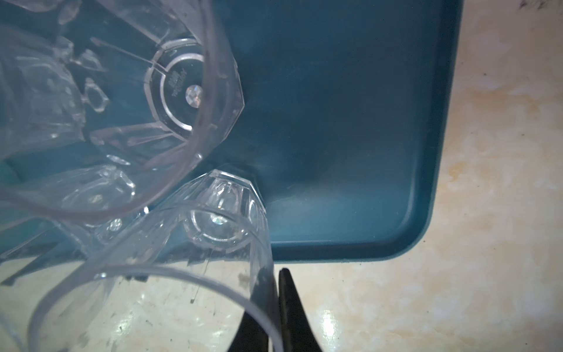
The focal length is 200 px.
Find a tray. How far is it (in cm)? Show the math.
Pixel: (335, 140)
Edge pixels: (241, 114), (442, 140)
Size in the image = √((442 − 241)² + (140 − 114)²) = 203 px
Physical size ≈ 14.3 cm
Depth = focal length × physical size ÷ size in the image = 200 × 14.3 ÷ 203 = 14.1 cm
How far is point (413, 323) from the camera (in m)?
0.180
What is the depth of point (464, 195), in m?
0.153
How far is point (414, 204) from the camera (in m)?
0.153
